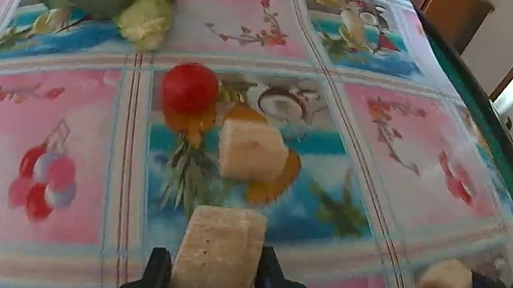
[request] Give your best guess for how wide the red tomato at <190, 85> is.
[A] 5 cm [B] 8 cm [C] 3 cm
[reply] C
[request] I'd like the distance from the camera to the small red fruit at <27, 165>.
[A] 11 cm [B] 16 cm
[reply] B
